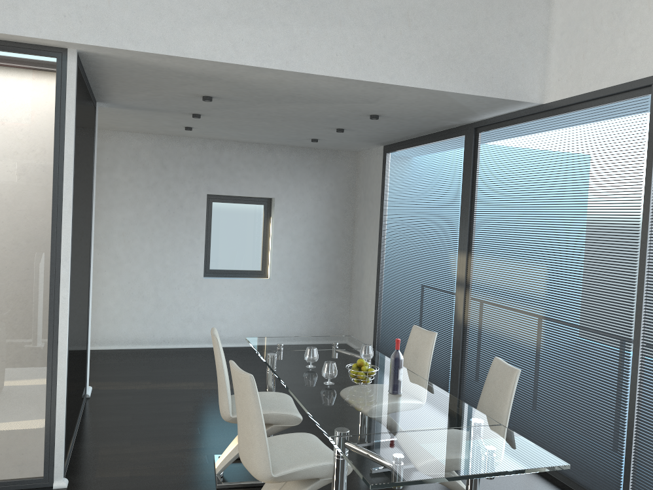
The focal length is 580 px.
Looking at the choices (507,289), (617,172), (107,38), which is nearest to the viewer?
(107,38)

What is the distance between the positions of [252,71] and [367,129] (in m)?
2.38

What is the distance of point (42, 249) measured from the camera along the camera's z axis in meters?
3.52

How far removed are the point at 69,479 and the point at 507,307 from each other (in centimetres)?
345

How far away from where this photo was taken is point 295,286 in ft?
26.0

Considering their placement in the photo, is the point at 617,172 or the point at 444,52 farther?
the point at 444,52

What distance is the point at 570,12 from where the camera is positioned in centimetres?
415

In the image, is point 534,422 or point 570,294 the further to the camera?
point 534,422

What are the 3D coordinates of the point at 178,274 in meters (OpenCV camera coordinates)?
(-1.89, 0.38, 7.43)

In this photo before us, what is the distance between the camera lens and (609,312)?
3752 millimetres

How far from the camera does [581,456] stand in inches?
154

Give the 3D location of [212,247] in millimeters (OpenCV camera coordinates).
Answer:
(-1520, 35, 7758)

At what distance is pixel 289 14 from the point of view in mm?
3749

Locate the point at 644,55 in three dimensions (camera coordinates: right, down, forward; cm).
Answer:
(193, -115, 352)

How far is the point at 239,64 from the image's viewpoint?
12.0 ft

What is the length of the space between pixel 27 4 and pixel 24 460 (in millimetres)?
2707

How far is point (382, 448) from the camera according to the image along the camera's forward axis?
8.54 feet

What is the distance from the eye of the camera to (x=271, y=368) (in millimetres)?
3875

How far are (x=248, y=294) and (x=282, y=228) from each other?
993 mm

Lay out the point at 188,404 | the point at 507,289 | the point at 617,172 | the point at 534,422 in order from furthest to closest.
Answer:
the point at 188,404 → the point at 507,289 → the point at 534,422 → the point at 617,172

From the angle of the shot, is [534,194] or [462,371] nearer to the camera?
[534,194]

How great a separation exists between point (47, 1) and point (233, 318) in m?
4.99

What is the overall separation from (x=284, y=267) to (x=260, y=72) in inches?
168
